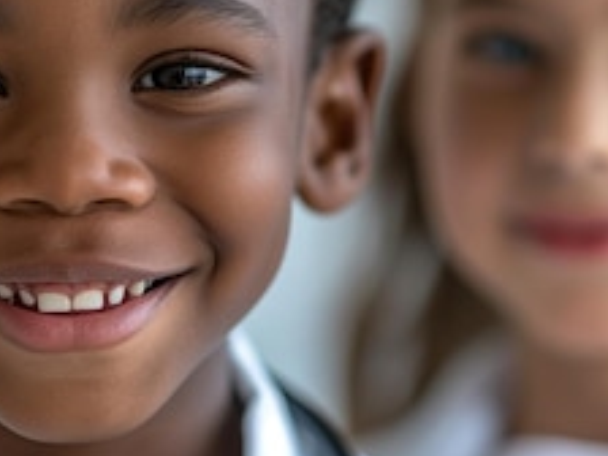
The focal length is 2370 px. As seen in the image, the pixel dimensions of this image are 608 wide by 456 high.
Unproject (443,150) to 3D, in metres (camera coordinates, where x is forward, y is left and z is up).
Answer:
(1.28, -0.08, 0.04)

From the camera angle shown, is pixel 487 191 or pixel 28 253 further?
pixel 487 191

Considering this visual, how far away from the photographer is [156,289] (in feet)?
2.62

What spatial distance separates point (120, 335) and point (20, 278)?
4 cm

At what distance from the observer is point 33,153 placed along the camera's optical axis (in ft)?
2.47

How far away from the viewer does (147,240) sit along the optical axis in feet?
2.54

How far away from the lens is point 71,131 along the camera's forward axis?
75 cm

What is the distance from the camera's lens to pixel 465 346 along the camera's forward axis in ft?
4.94

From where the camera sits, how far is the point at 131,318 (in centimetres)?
79

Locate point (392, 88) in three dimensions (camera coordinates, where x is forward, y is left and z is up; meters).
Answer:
(1.51, -0.06, 0.09)

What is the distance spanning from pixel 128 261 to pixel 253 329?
6.80 ft

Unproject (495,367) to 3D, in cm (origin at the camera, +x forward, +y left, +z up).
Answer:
(139, -11, -8)

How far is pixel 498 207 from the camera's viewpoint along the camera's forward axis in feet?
4.08

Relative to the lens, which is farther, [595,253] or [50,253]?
[595,253]

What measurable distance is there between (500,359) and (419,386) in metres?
0.12

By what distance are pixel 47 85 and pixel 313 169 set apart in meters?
0.16

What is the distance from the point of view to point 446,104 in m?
1.26

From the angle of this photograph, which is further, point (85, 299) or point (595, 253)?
point (595, 253)

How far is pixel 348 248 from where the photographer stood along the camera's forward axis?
109 inches

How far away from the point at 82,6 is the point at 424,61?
584 mm

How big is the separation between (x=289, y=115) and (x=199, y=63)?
1.9 inches
